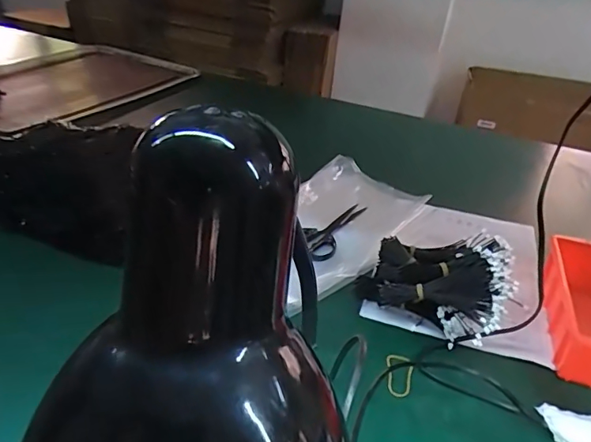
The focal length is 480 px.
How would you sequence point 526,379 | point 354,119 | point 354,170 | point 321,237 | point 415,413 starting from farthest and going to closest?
point 354,119, point 354,170, point 321,237, point 526,379, point 415,413

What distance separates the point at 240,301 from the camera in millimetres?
163

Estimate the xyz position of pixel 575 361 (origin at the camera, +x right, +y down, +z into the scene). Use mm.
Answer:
(282, 141, 482)

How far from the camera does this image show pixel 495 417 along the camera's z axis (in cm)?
45.0

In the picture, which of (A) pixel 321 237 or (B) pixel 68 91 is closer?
(A) pixel 321 237

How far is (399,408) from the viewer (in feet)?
1.471

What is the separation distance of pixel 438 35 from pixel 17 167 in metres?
1.802

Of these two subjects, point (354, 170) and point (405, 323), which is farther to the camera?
point (354, 170)

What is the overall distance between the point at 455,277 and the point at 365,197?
28.4 centimetres

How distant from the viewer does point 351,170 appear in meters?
0.815

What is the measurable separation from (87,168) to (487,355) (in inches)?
19.54

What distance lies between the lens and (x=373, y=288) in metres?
0.553

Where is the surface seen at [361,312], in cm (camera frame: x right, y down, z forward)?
(7.6, 10.6, 55.4)

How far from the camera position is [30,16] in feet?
6.298

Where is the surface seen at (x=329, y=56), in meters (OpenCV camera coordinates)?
(0.140, -0.685, 1.993)

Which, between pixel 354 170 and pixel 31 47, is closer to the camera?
pixel 354 170

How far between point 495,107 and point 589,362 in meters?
1.502

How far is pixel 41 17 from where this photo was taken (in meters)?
1.929

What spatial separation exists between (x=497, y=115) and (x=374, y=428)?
164.0cm

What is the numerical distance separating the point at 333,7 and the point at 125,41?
103.2 cm

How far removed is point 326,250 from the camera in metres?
0.634

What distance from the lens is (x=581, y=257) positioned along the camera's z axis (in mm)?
593

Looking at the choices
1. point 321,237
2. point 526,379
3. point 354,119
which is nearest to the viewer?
point 526,379
